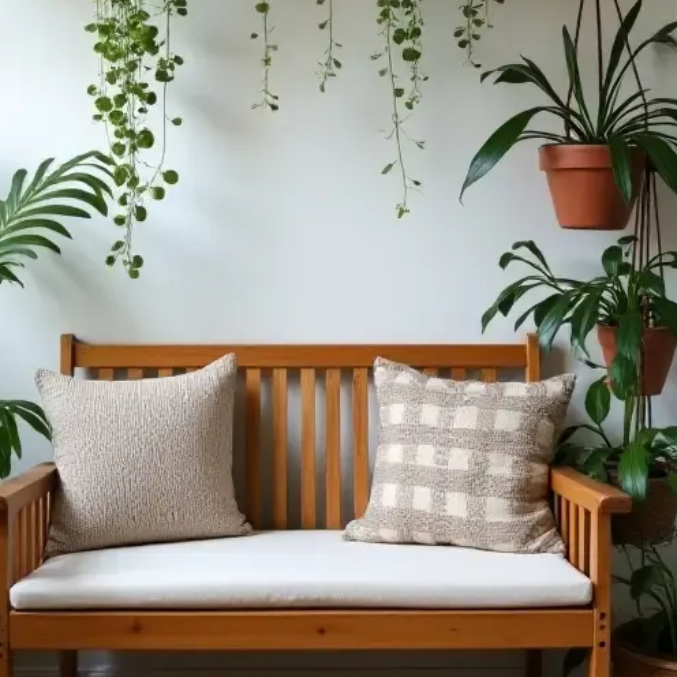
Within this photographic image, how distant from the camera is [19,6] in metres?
3.24

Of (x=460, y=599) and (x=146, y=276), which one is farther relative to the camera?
(x=146, y=276)

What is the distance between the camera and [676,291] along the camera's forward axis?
11.0 feet

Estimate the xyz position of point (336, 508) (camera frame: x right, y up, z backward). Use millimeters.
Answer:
(-5, -400, -3273)

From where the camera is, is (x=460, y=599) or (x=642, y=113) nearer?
(x=460, y=599)

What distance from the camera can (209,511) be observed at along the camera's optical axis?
3.06m

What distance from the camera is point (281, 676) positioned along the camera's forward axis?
3378 millimetres

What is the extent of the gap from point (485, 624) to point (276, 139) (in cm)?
126

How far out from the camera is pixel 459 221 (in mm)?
3320

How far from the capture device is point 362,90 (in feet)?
10.8

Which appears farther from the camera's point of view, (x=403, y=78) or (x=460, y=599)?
(x=403, y=78)

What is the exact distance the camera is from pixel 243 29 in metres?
3.26

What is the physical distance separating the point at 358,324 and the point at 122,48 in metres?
0.87

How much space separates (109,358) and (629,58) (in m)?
1.43

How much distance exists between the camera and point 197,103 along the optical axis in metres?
3.27

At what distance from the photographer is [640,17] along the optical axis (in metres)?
3.29

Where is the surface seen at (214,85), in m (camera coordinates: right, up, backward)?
(-0.30, 0.61, -3.27)

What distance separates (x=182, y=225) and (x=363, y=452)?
2.29 ft

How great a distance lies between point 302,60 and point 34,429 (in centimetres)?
108

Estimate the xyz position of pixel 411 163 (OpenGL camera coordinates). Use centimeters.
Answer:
(18, 43, -330)

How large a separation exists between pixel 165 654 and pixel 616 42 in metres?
1.79
